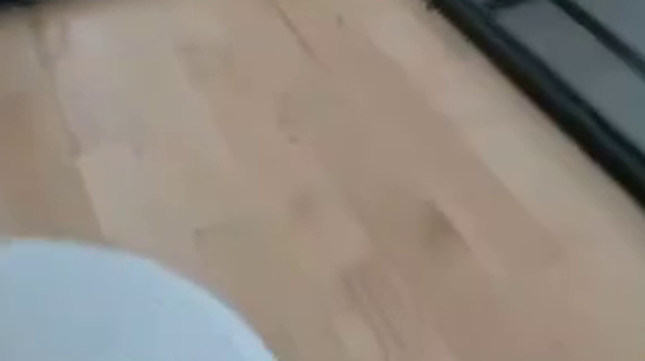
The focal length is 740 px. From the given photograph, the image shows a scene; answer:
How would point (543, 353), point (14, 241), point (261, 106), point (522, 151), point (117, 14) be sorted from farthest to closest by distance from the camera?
point (117, 14)
point (261, 106)
point (522, 151)
point (14, 241)
point (543, 353)

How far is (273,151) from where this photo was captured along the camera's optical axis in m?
0.487

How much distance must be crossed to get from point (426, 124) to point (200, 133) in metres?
0.150

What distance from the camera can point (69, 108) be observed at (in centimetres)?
53.1

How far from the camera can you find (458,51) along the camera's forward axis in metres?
0.563

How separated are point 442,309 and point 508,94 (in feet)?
0.655

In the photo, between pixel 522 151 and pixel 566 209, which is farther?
pixel 522 151

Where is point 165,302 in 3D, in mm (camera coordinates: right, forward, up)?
(-82, 395, -66)

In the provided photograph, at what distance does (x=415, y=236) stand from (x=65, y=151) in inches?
9.26

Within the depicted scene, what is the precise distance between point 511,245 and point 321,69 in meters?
0.209

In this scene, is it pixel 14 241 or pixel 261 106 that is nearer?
pixel 14 241

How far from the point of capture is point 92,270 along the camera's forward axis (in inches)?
16.32

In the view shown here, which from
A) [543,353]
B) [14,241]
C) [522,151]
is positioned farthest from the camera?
[522,151]

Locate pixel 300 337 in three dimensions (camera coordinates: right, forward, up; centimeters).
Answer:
(-1.1, 37.7, -8.1)

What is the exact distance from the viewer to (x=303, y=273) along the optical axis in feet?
1.342

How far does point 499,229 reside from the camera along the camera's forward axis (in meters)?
0.425

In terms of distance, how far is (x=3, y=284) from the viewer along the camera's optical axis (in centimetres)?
41.1

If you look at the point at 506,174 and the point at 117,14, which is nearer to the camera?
the point at 506,174

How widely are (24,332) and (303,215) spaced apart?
0.537ft

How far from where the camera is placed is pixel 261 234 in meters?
0.433

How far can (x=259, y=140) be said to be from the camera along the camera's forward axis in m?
0.495

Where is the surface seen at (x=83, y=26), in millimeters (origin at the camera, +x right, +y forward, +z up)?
(-184, 609, 118)

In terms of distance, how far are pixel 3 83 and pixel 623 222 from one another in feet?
1.428
